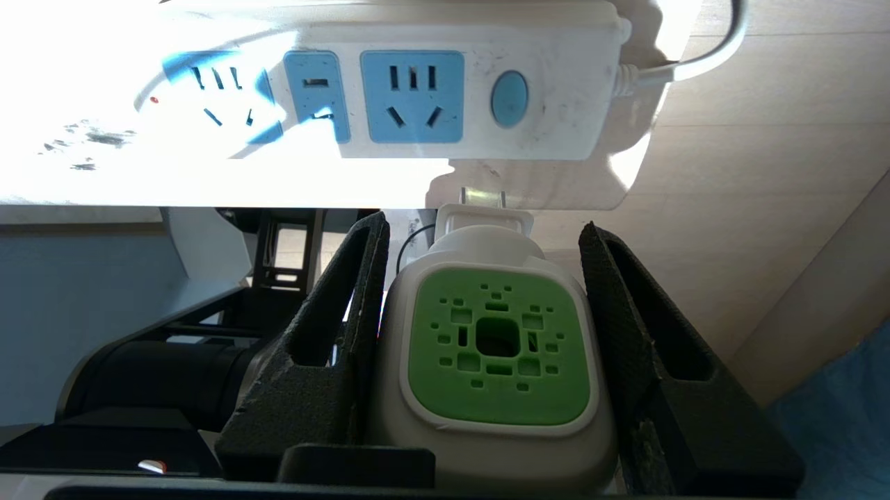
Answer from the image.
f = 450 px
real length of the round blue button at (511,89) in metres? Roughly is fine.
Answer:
0.02 m.
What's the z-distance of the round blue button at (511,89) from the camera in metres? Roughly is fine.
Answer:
0.16 m.
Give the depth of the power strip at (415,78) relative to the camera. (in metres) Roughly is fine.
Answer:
0.15 m.
